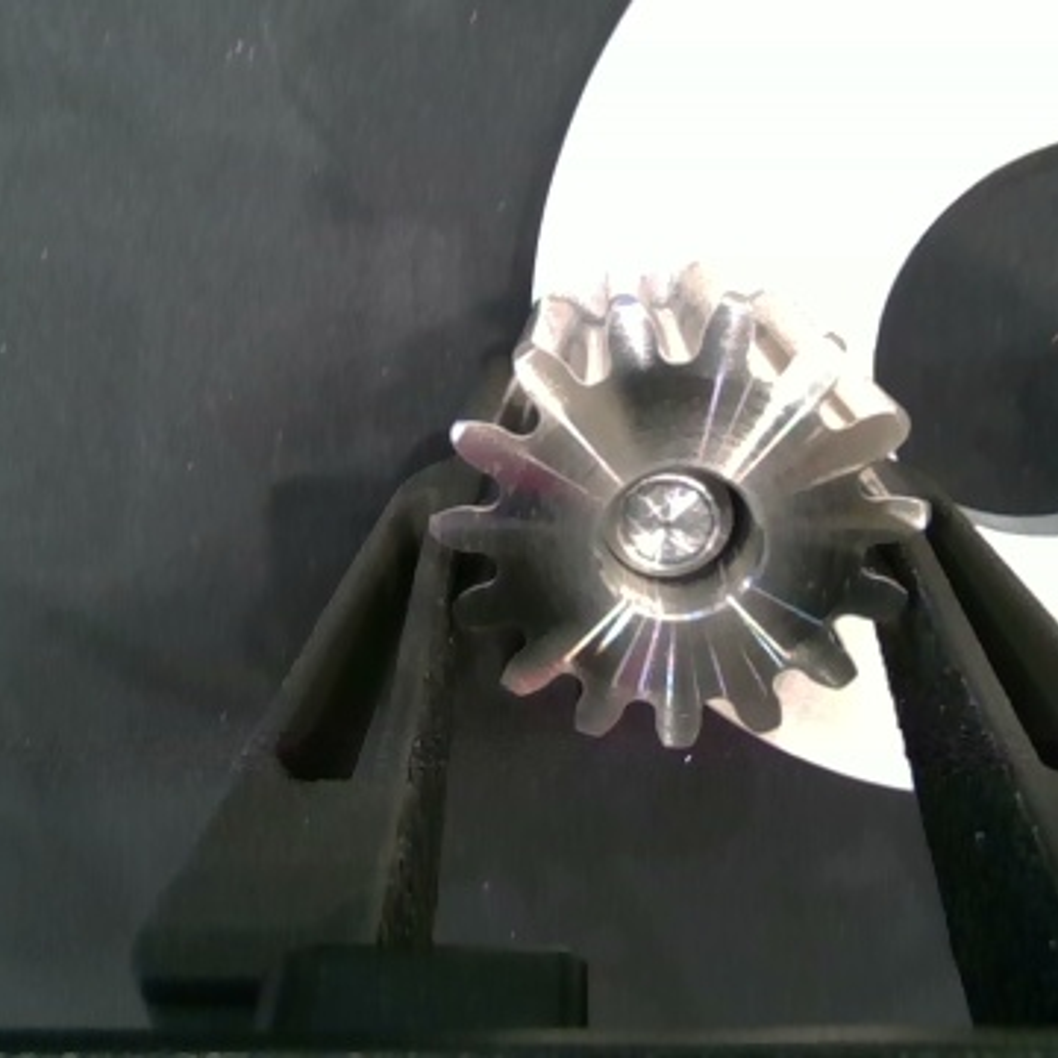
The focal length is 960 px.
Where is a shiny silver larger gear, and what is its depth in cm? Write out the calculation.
Position in the image: (686, 524)
Edge pixels: (567, 675), (809, 328)
Size in pixels = √((809 - 567)² + (675 - 328)²) = 423 px
True size ≈ 4.4 cm
Distance = focal length · true size / size in pixels = 960 · 4.4 / 423 = 10.0 cm
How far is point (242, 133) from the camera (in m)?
0.119
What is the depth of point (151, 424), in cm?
13.5
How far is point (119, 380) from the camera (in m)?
0.132
